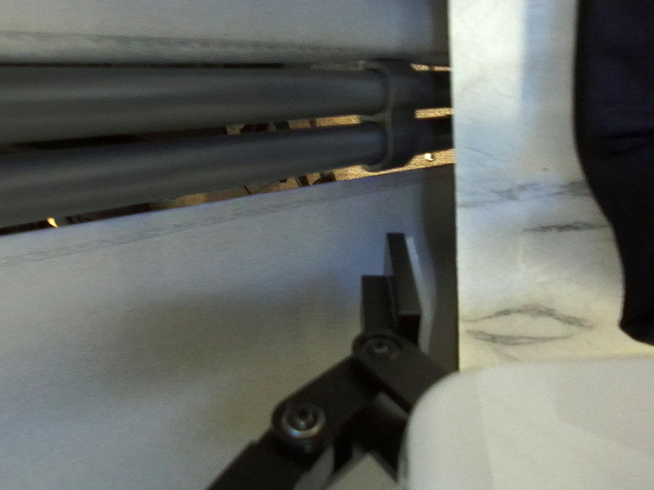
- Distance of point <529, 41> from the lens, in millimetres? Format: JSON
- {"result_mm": 191}
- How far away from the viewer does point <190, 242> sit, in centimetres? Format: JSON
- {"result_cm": 17.9}
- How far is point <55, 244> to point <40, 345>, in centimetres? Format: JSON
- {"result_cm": 3.1}
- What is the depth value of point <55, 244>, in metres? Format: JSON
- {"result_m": 0.150}
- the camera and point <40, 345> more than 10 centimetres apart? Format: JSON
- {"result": true}
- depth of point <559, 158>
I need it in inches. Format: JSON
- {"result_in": 7.6}
